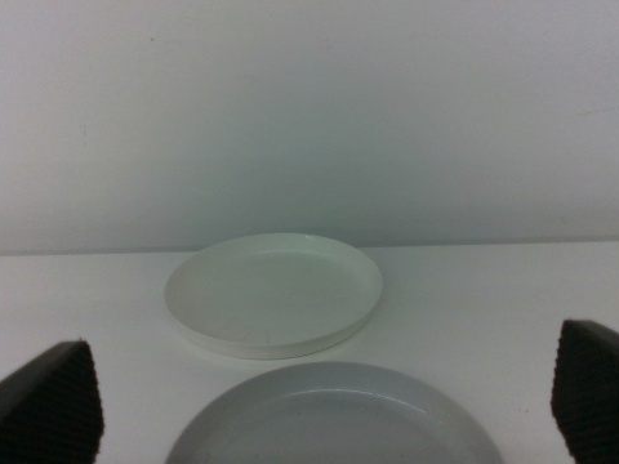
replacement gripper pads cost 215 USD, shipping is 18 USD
Operator: Has the surface at (x=65, y=110) got more than 1300 mm of space between it and the camera?
Robot: no
Operator: Say whether the surface at (x=279, y=120) sits closer to the lens than the cream-white bowl at (x=275, y=309) does.
Robot: no
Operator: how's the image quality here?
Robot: Soft and a bit grainy, with dim, flat lighting.
Operator: Tell me the distance between the camera and the surface at (x=348, y=257).
Robot: The surface at (x=348, y=257) sits about 567 mm away.
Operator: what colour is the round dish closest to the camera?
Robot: It's grey.
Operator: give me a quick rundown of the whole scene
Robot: Two shallow round dishes sit on a pale surface in front of a plain wall, one behind the other. The nearer one is cut off by the bottom of the frame. Dark gripper fingers show at the left and right edges.
Operator: Is it the grey bowl at (x=332, y=415) or the surface at (x=92, y=400) that's closer to the camera?
Robot: The surface at (x=92, y=400).
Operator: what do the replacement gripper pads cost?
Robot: 215 USD
